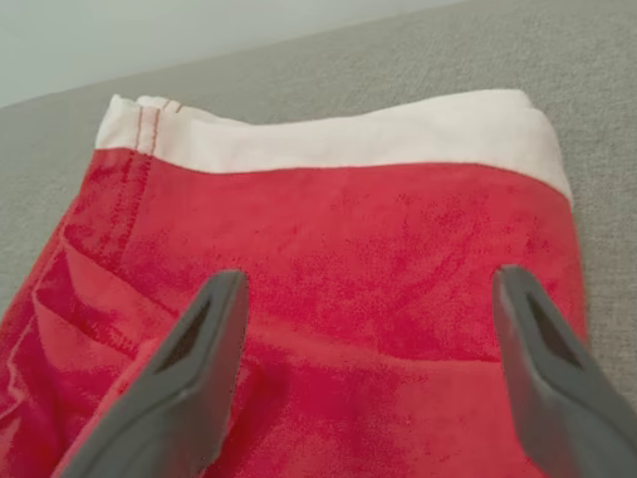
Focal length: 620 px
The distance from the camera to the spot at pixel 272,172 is 21.3 cm.
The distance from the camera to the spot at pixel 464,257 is 17.0 cm.
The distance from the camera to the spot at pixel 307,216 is 19.7 cm.
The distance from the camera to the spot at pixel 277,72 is 39.2 cm.
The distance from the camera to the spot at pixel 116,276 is 20.8 cm.
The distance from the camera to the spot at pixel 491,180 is 17.7 cm.
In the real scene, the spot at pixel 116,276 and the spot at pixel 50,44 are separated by 60.3 cm, point to point.
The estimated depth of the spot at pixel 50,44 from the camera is 72.0 cm.
